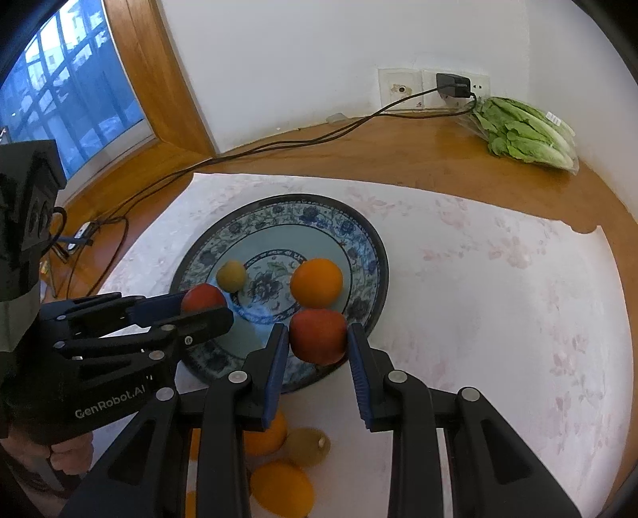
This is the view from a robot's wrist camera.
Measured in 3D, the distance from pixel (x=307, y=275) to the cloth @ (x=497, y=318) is 13.6 cm.
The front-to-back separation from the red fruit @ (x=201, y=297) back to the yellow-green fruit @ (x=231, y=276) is 3.2 cm.
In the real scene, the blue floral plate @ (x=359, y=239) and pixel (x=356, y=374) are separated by 11.5 cm, point to point.
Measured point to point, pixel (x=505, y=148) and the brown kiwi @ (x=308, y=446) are 42.3 cm apart.
